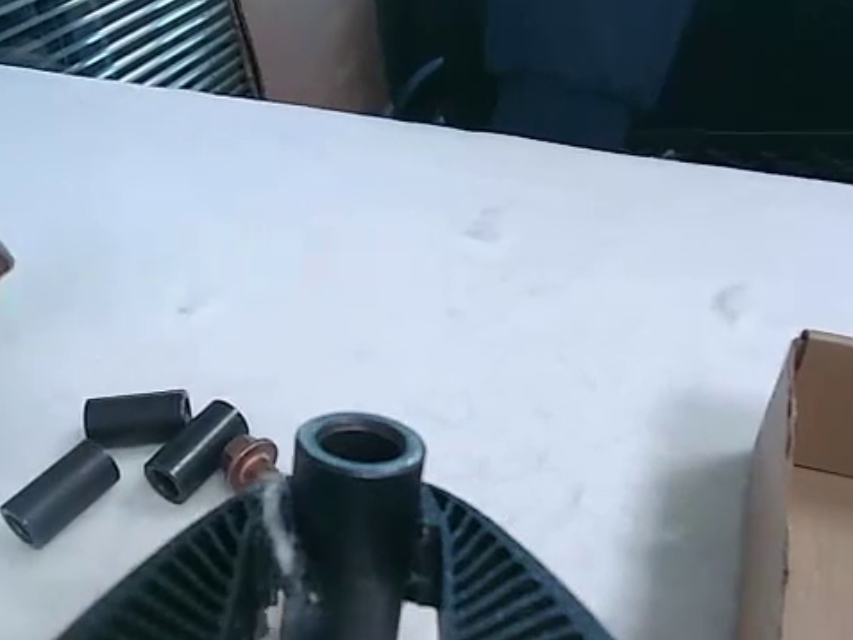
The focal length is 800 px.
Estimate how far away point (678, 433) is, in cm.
27.8
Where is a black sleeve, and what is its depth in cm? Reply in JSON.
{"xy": [356, 480], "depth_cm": 11.4}
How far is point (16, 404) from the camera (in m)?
0.30
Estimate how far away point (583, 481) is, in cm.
26.3
